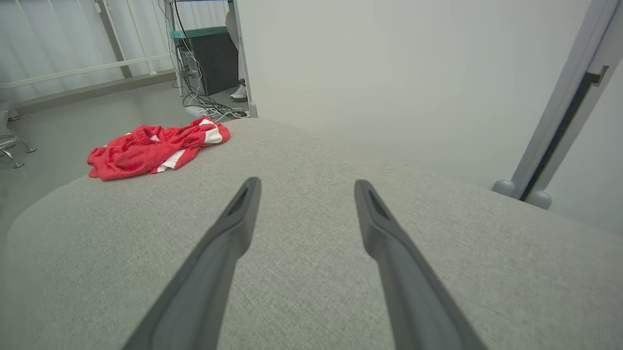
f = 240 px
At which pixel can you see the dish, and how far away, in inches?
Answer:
can't see any dish
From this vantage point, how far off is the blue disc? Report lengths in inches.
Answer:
not in frame
